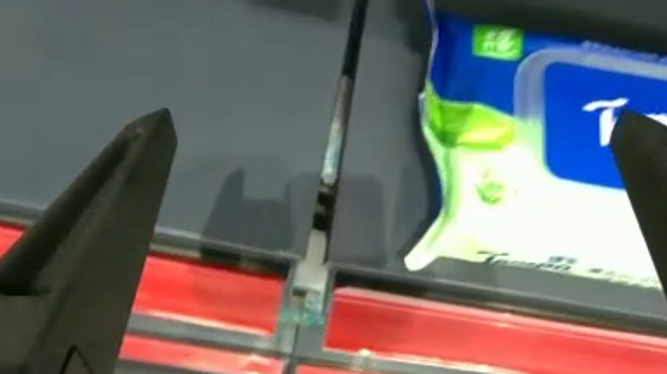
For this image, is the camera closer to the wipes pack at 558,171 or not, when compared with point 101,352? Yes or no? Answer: no
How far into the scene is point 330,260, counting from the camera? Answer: 0.250 m
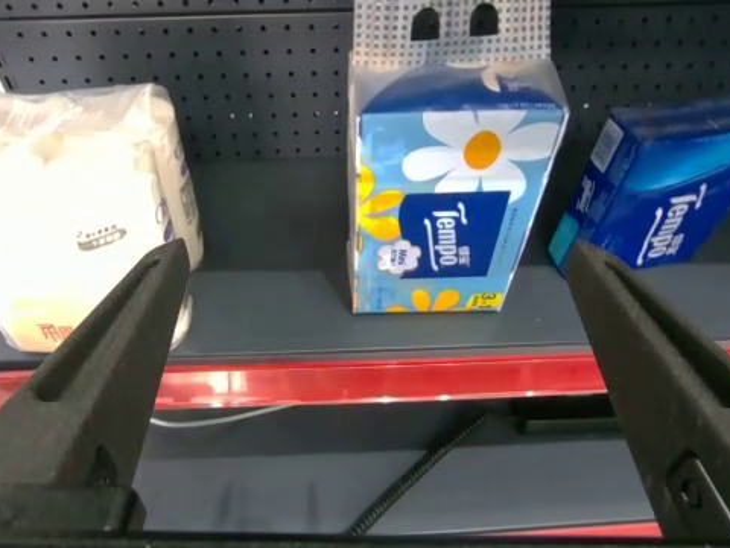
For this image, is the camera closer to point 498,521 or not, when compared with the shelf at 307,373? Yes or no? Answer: no
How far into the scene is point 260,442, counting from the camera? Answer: 0.760 m
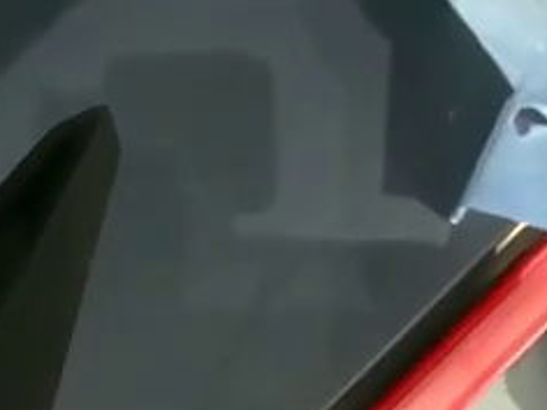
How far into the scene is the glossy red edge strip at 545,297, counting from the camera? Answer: 0.211 m
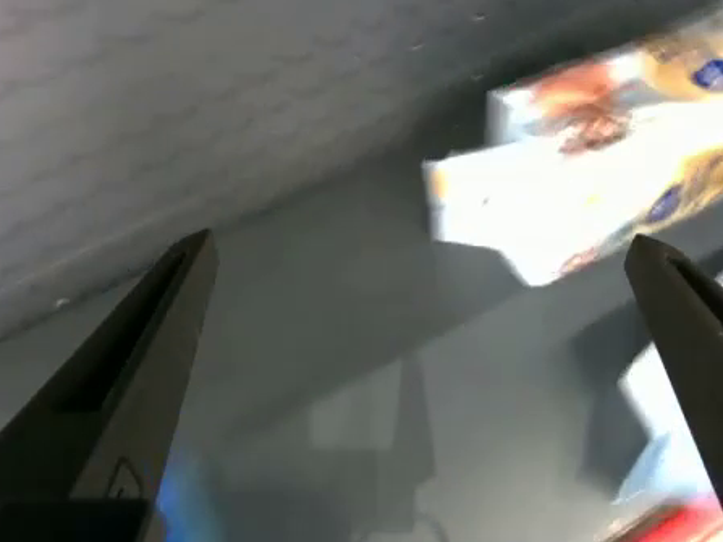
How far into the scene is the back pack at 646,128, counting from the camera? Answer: 0.251 m
